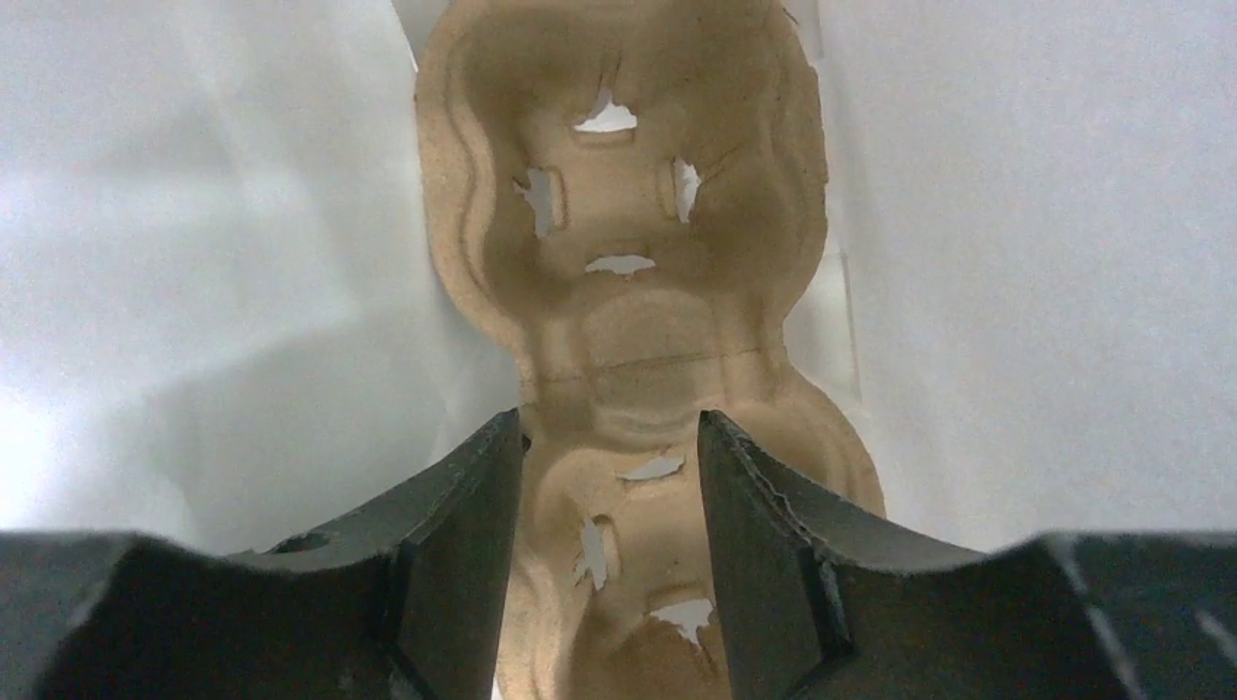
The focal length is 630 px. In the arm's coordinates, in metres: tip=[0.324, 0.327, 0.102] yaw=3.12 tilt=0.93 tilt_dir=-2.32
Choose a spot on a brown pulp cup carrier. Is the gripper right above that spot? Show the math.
Brown pulp cup carrier: pixel (642, 353)
Where the gripper would land: (549, 398)
Error right in the image ≈ 0.024 m
Error up in the image ≈ 0.011 m
Image right, in the arm's axes = (cos(yaw), sin(yaw)) = (cos(3.12), sin(3.12)) = (-1.000, 0.022)
Image up, in the arm's axes = (-sin(yaw), cos(yaw)) = (-0.022, -1.000)
Move = error right × image right + error up × image up = 0.024 × (-1.000, 0.022) + 0.011 × (-0.022, -1.000) = (-0.024, -0.010) m
Goal = tip + move = (0.324, 0.327) + (-0.024, -0.010) = (0.300, 0.317) m
Length of the move = √((-0.024)² + (-0.010)²) = 0.026 m
Lined up (within 0.02 m)? 0.026 ≥ 0.02, so no
